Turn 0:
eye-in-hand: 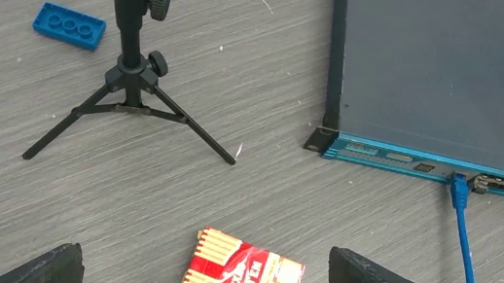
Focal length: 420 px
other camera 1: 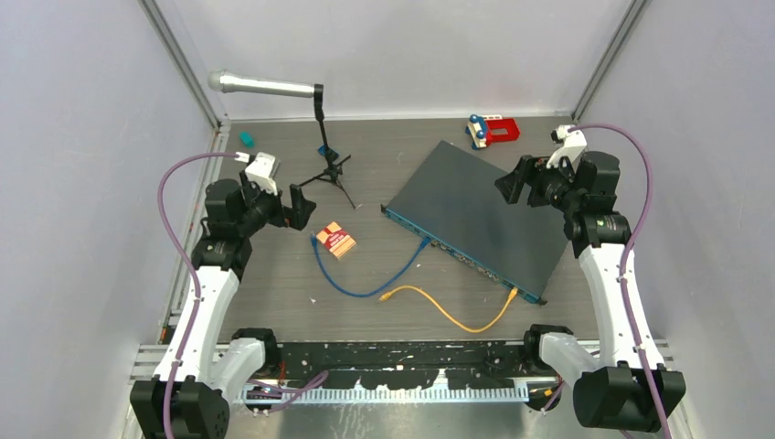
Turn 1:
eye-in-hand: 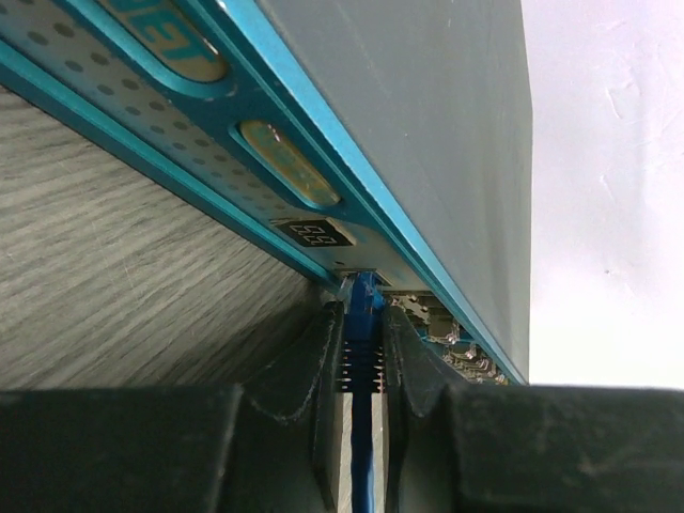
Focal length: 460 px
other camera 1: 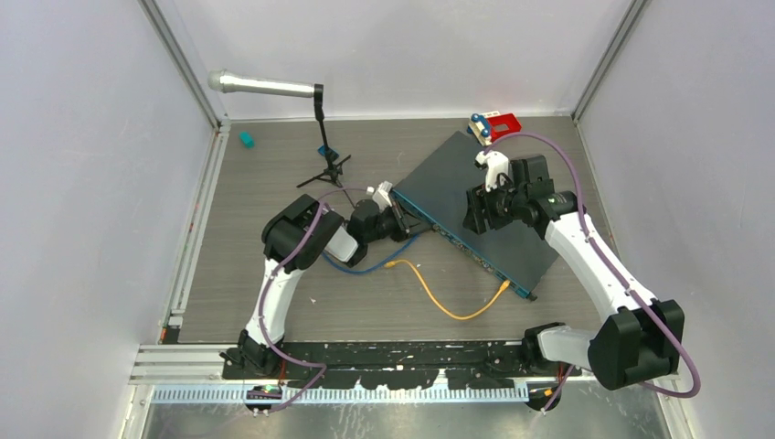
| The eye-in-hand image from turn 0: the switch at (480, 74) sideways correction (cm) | right by 27.5 |
